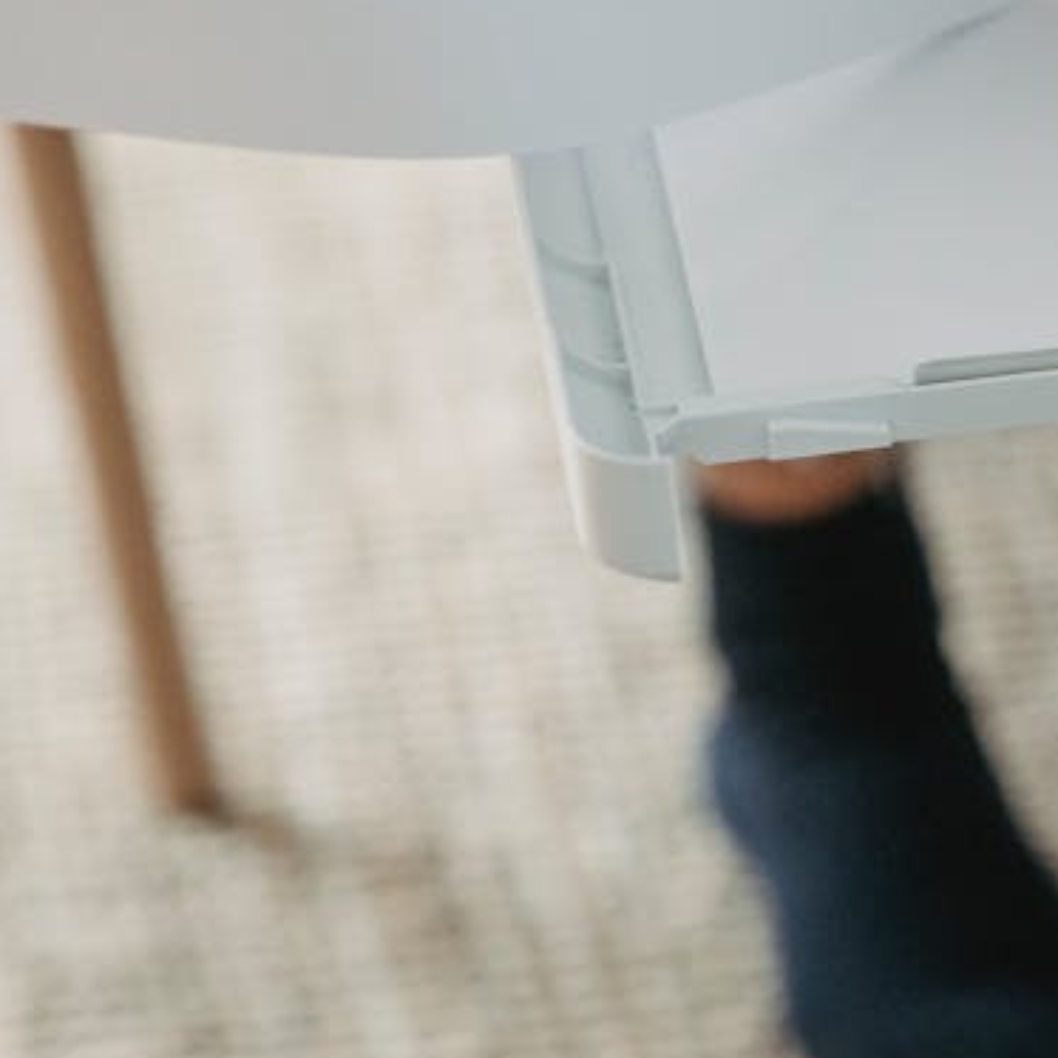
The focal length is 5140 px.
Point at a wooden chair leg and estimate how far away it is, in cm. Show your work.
Location: (117, 466)
Opposite edges: (41, 129), (194, 812)
Size in pixels = √((194 − 41)² + (812 − 129)²) = 700 px
Actual size ≈ 23.2 cm
Distance = focal length × actual size ÷ size in pixels = 5140 × 23.2 ÷ 700 = 170.4 cm
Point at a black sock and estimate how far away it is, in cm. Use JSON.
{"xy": [911, 860], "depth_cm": 172.1}
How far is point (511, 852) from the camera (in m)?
1.83
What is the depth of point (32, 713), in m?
1.89
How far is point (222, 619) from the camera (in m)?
1.93
